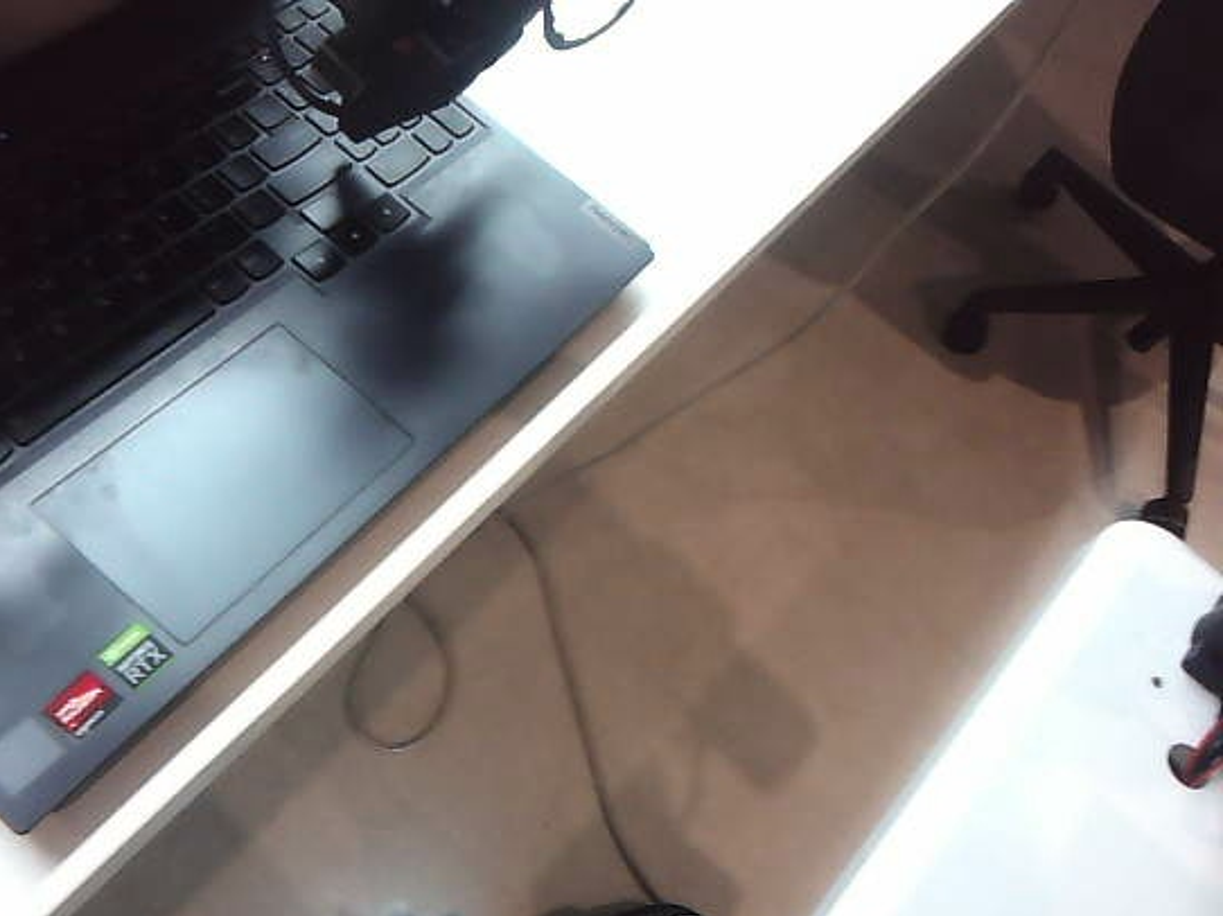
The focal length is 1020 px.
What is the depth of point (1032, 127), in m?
1.810
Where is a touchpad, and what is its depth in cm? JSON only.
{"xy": [208, 495], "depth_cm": 37.9}
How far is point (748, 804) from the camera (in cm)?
117.4
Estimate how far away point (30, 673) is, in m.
0.339
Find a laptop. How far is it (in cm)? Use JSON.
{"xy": [127, 332], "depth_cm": 40.1}
